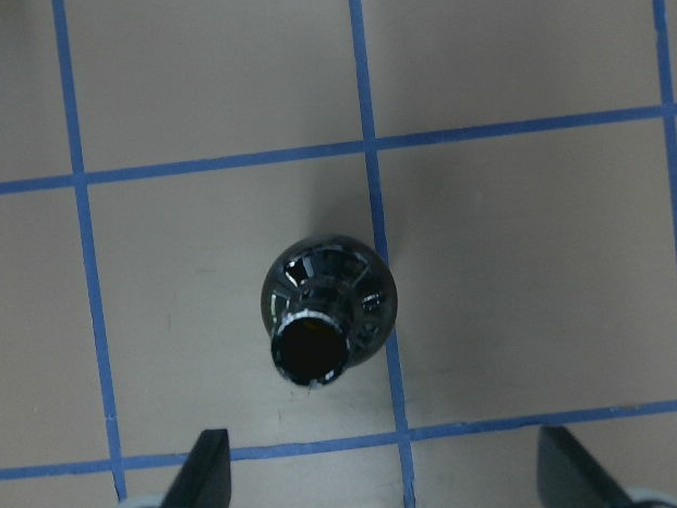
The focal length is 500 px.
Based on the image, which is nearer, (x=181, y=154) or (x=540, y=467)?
(x=540, y=467)

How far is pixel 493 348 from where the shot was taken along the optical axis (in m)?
0.415

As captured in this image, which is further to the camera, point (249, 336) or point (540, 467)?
point (249, 336)

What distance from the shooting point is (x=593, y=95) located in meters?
0.403

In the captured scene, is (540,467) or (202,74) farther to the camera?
(202,74)

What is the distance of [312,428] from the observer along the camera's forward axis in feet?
1.381

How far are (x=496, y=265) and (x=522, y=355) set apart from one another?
3.08 inches

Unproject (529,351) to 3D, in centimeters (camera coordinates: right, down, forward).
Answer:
(15.7, 8.1, 41.4)

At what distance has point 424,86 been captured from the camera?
40.6 cm

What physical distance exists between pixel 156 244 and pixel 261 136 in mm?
124

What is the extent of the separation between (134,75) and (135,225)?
0.398 feet

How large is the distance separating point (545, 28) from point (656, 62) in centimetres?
9.4

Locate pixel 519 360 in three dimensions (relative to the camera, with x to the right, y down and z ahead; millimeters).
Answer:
(149, 88, 415)

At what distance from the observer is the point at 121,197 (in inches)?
16.37

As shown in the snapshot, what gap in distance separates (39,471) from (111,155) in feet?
0.904

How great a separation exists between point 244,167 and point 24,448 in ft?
0.995

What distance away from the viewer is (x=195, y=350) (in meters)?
0.420

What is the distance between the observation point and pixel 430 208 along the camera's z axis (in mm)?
410

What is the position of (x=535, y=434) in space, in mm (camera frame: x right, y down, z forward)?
(164, 150, 417)

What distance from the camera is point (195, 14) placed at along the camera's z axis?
407 millimetres

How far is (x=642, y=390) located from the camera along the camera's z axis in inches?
16.28
